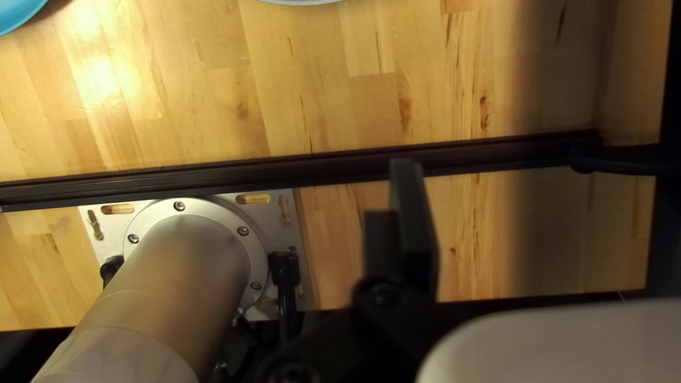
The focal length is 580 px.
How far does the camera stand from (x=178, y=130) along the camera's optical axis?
46.0 centimetres

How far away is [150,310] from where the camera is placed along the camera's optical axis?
0.365 meters

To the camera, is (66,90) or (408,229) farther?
(66,90)

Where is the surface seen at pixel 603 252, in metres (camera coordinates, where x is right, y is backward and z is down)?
(0.219, -0.477, 0.051)

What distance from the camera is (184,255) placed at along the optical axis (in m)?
0.419

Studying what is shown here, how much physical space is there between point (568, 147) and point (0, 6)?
427 millimetres

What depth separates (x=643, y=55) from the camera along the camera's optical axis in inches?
15.86

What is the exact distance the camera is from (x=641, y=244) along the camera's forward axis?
1.545ft

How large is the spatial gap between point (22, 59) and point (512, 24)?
0.366 meters

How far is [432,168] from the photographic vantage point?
0.448 meters

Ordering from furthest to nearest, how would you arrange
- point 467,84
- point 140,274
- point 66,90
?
point 66,90
point 467,84
point 140,274

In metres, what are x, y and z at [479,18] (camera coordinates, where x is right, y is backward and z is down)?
(0.097, -0.402, -0.121)

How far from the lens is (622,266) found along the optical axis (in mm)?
482

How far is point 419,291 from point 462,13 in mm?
337

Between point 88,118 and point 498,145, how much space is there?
32.3 centimetres

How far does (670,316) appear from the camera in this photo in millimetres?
76

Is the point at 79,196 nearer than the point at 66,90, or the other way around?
the point at 66,90

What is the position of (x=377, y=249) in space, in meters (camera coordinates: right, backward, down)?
(0.008, -0.122, 0.012)

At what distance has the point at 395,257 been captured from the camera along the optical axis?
11.8 cm

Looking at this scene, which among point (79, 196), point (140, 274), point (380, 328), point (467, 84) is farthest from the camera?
point (79, 196)

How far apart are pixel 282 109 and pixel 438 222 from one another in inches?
6.18

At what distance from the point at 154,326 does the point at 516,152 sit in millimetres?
284

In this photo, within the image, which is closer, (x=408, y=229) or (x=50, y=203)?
(x=408, y=229)
